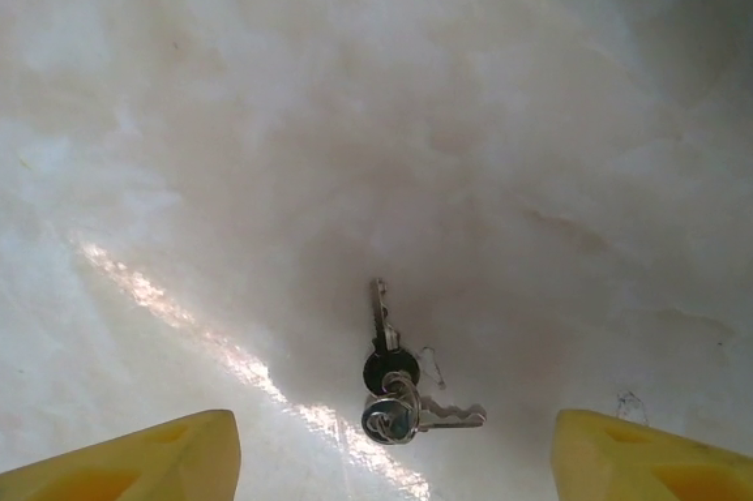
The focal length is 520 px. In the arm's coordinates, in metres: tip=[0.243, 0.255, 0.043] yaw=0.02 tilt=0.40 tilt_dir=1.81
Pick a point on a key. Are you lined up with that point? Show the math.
Key: pixel (393, 379)
Spot straight below the gripper: (407, 376)
Offset right in the picture ≈ -0.003 m
Offset up in the picture ≈ 0.000 m
Picture right, in the arm's axes = (cos(yaw), sin(yaw)) = (cos(0.02), sin(0.02)) = (1.000, 0.020)
Picture up, in the arm's axes = (-sin(yaw), cos(yaw)) = (-0.020, 1.000)
Move = offset right × picture right + offset up × picture up = -0.003 × (1.000, 0.020) + 0.000 × (-0.020, 1.000) = (-0.003, 0.000) m
Goal = tip + move = (0.243, 0.255) + (-0.003, 0.000) = (0.240, 0.255) m
Distance to move = √((-0.003)² + 0.000²) = 0.003 m
Lined up (within 0.02 m)? 0.003 < 0.02, so yes
